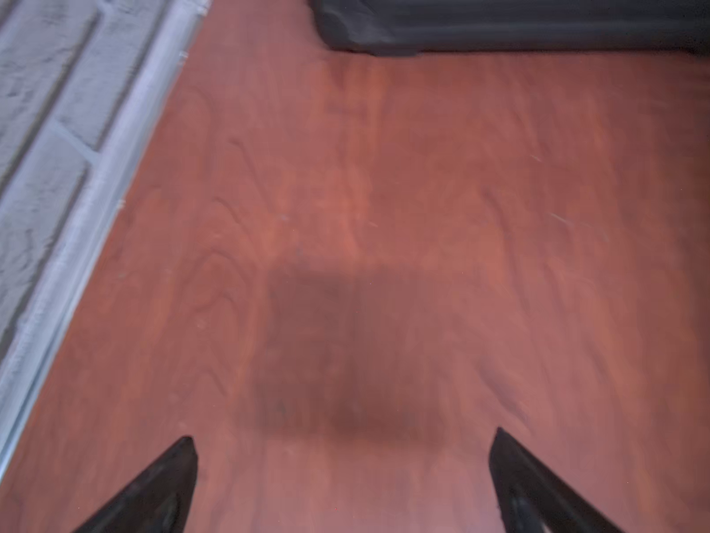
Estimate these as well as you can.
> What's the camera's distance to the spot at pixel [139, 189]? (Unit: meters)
0.241
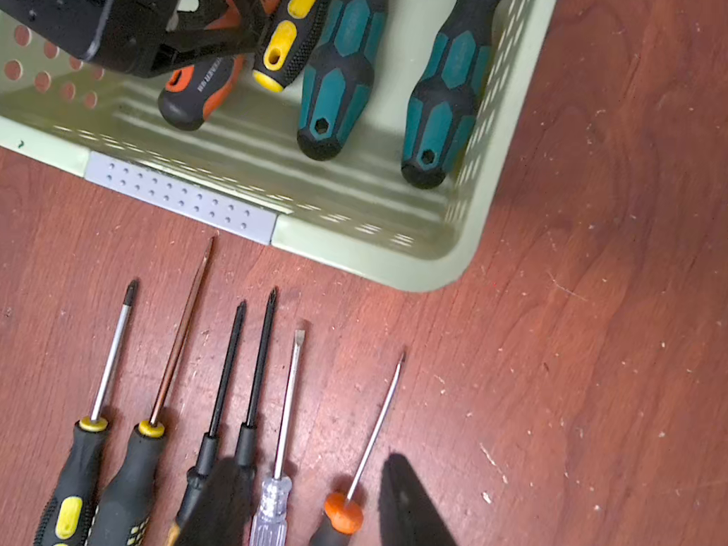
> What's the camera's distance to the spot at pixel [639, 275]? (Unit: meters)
0.226
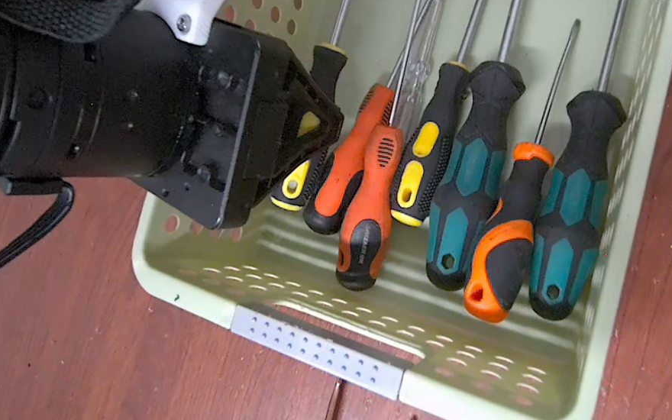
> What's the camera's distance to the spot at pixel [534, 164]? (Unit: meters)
0.231
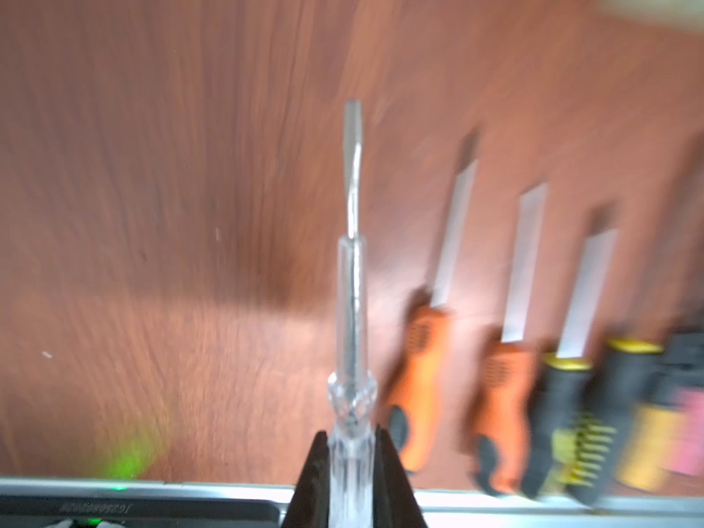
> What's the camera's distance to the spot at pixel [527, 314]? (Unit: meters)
0.153
